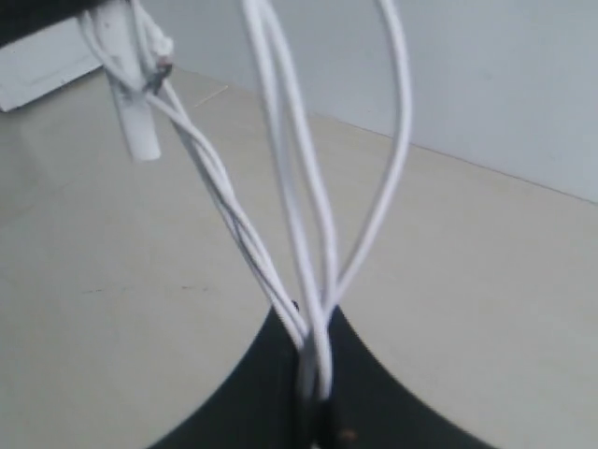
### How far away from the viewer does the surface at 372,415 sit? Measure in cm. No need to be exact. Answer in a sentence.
The surface at 372,415 appears at a camera distance of 7 cm.

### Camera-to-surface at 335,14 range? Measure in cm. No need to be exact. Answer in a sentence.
Relative to the camera, the surface at 335,14 sits at a depth of 61 cm.

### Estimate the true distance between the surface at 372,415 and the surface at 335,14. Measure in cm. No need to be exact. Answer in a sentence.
Between the surface at 372,415 and the surface at 335,14, the distance is 61 cm.

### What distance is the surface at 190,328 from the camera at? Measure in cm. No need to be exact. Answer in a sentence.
The camera's distance to the surface at 190,328 comes out to 50 cm.

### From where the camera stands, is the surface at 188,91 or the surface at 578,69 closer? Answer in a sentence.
Between the surface at 188,91 and the surface at 578,69, the one closer to the camera is the surface at 578,69.

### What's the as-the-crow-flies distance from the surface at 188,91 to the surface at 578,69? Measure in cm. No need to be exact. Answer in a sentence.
The actual distance between the surface at 188,91 and the surface at 578,69 is close to 70 cm.

